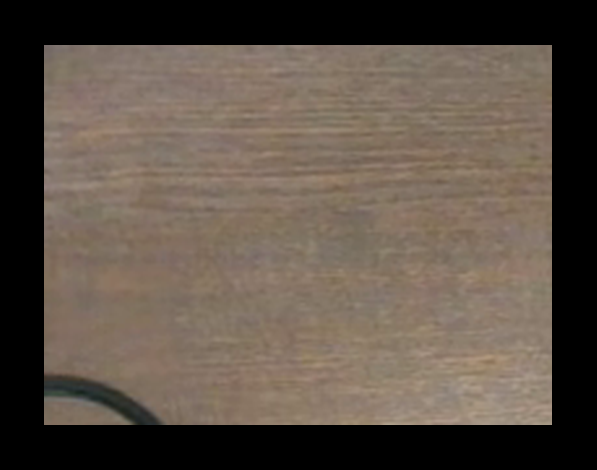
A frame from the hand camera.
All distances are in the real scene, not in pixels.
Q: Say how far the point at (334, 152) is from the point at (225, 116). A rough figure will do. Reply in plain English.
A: Straight-line distance, the point at (334, 152) to the point at (225, 116): 5 cm.
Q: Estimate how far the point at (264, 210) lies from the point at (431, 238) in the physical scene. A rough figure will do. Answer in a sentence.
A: Measured point to point, the point at (431, 238) and the point at (264, 210) are 7 cm apart.
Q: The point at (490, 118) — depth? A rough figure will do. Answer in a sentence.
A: The z-distance from the camera to the point at (490, 118) is 36 cm.
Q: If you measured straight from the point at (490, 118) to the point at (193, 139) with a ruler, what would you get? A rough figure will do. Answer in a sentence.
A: Between the point at (490, 118) and the point at (193, 139), the distance is 12 cm.
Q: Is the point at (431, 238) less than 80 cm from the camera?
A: Yep.
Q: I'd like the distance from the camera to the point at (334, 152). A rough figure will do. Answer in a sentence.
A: The image puts the point at (334, 152) at a depth of 36 cm.
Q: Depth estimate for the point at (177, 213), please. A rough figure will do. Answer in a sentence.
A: The distance between the lens and the point at (177, 213) is 36 cm.
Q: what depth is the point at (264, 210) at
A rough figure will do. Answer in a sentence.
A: The distance from the camera to the point at (264, 210) is 36 cm.
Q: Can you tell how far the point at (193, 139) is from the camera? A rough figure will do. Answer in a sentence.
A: From the lens, the point at (193, 139) is about 37 cm away.
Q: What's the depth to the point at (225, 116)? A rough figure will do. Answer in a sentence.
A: In camera coordinates, the point at (225, 116) has a depth of 37 cm.
